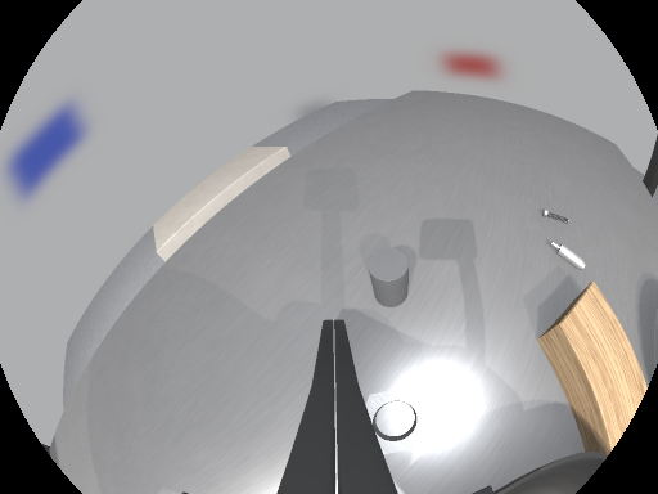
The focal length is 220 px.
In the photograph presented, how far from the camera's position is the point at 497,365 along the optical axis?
3.90 inches

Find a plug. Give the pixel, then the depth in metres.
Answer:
(568, 255), 0.111 metres

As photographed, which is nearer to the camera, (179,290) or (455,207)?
(455,207)

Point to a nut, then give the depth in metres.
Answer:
(420, 423), 0.082 metres

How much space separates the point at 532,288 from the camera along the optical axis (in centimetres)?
12.0

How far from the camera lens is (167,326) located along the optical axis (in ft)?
0.68

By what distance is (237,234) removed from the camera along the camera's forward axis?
28.3cm

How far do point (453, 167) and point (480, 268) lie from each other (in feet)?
0.54

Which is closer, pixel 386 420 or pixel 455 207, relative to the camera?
pixel 386 420

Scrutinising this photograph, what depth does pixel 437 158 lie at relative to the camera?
273 mm

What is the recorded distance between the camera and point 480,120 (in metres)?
0.34

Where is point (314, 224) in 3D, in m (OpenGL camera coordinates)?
(-0.017, 0.026, -0.247)

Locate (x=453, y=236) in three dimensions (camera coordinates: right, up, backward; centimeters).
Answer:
(11.6, 1.0, -18.1)

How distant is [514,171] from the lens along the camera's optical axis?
21.2 cm

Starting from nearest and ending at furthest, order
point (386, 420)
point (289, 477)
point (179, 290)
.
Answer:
point (289, 477) < point (386, 420) < point (179, 290)

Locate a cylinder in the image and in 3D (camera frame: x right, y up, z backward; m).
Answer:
(390, 275), at (0.038, -0.018, -0.130)

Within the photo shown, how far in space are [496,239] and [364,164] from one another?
0.22 meters

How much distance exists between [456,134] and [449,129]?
0.03 metres

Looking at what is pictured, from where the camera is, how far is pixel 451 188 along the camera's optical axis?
0.734 feet

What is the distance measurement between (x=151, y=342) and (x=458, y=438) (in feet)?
1.08
